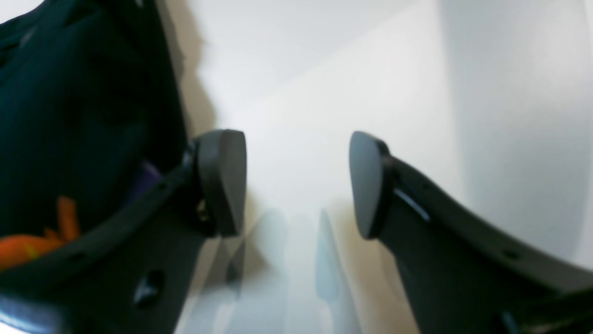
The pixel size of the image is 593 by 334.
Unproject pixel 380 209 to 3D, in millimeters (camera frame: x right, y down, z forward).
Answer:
(27, 14, 84)

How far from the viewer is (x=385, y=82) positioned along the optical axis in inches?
6.65

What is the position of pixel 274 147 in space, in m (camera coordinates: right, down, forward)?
(-0.015, -0.013, 0.170)

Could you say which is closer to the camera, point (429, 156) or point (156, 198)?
point (156, 198)

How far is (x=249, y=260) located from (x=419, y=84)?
6.20 inches

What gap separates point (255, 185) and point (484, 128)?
0.485 feet

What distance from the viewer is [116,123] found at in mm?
150

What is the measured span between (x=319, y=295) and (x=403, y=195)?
102mm

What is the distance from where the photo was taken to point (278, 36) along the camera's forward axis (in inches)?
7.28

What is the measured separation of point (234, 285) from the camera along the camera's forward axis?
0.16 m

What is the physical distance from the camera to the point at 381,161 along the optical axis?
8.2 cm

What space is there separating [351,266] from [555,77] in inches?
6.83

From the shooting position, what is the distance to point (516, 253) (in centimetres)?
5.1

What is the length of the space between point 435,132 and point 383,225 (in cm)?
10.0

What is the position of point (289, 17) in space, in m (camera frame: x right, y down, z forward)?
(-0.006, -0.110, 0.187)

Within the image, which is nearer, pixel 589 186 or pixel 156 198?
pixel 156 198

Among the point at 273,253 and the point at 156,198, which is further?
the point at 273,253

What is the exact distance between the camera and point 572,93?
154 mm

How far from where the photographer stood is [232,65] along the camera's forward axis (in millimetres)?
185

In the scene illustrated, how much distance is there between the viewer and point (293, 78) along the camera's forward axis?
0.18 metres

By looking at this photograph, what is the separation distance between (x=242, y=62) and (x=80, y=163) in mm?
118
